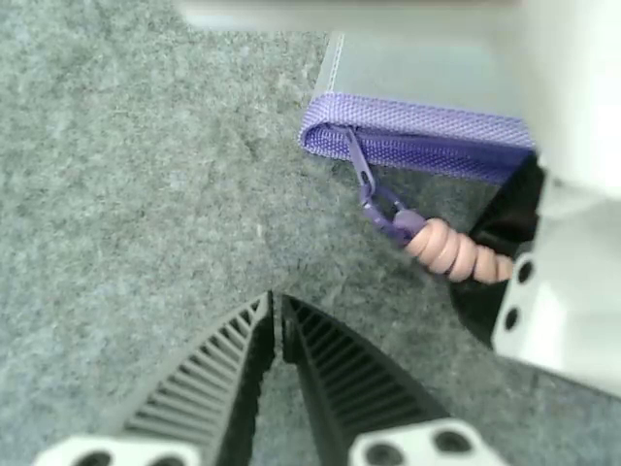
the point at (326, 174) camera range - 6 in.
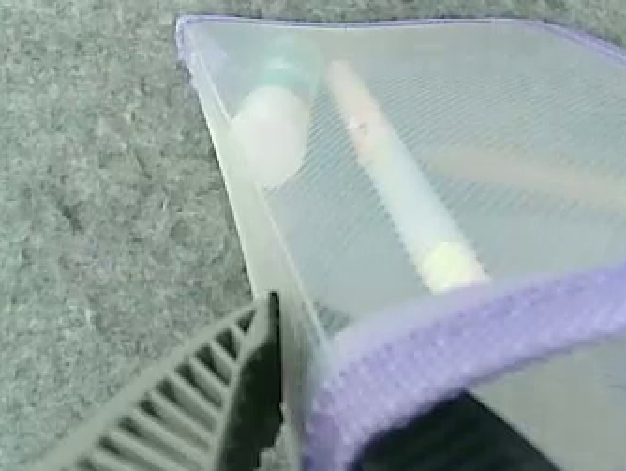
the point at (102, 154) camera range - 11 in.
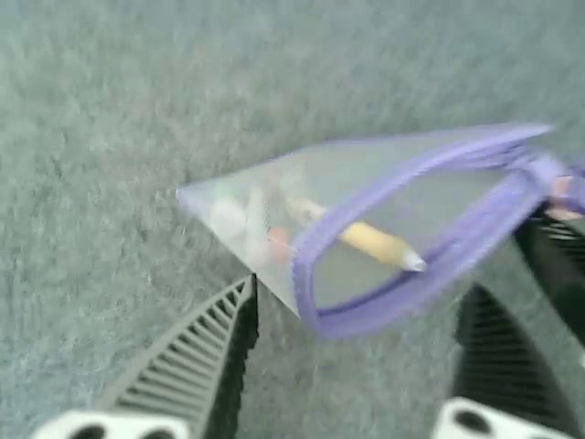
the point at (156, 236) camera range - 12 in.
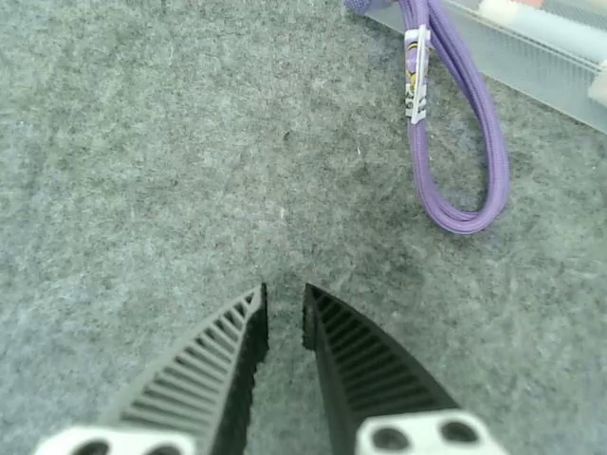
the point at (422, 299) camera range - 6 in.
